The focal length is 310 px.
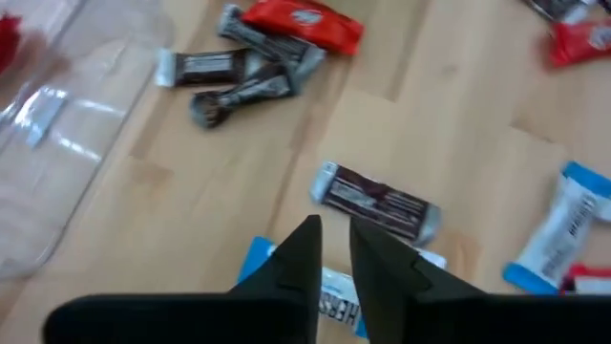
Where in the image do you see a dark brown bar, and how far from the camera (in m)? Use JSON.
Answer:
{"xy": [376, 203], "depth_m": 0.211}

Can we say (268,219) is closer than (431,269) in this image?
No

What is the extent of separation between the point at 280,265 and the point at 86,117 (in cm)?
24.1

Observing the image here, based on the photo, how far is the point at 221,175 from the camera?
0.225 m

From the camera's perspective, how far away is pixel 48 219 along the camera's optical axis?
0.217 meters

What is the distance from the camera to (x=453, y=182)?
225mm

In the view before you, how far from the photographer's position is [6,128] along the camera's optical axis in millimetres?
232

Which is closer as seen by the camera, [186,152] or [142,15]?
[186,152]

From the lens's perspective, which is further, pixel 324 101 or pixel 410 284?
pixel 324 101

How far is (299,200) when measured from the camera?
0.222 meters

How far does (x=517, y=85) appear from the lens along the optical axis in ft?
0.800

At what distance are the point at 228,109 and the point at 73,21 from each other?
0.160 metres

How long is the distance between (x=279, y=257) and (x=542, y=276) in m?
0.212

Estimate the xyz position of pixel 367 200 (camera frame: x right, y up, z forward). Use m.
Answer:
(0.040, -0.017, 0.212)

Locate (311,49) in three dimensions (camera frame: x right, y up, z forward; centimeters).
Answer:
(0.3, 9.7, 23.9)

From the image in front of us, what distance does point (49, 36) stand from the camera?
0.820ft

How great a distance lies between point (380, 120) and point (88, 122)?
223 mm

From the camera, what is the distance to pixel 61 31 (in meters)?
0.251

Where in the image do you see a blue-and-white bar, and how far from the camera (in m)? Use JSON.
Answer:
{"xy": [333, 298], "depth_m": 0.198}
